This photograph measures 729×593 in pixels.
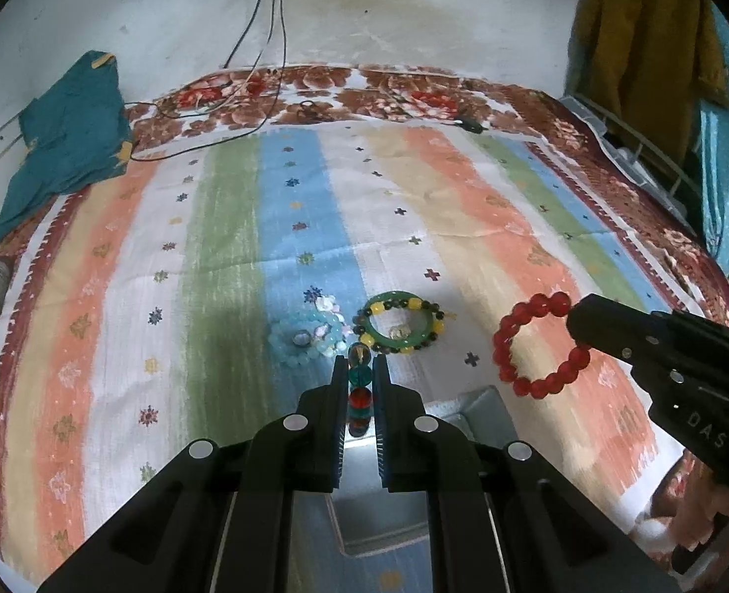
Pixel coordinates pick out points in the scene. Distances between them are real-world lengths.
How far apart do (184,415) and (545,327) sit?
41.4 cm

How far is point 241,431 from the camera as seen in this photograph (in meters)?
0.231

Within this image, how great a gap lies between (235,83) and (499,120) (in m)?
0.808

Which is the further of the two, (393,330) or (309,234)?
(309,234)

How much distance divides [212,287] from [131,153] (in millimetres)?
540

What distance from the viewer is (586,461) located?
223 mm

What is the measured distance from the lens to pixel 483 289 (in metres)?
0.358

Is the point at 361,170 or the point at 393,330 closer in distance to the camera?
the point at 393,330

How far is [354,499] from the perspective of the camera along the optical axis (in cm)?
20.4

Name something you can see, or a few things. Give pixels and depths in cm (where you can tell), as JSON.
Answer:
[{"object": "grey open box", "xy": [483, 411], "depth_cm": 22.3}, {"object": "multicoloured glass bead bracelet", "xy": [360, 391]}, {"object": "striped pastel woven bedcover", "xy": [216, 262], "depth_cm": 34.7}, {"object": "yellow-and-dark bead strand", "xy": [400, 325]}]

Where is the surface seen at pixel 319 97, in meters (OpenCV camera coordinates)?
(-0.118, -0.529, 0.684)

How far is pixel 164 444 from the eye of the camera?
0.207 m

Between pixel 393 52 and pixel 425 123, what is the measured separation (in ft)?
1.157

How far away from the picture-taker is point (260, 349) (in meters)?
0.286

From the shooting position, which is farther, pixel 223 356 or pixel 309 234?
pixel 309 234

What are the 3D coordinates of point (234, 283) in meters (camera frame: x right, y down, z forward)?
(-0.150, -0.015, 0.331)

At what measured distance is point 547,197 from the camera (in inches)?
21.65

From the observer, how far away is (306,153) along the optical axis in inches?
20.52
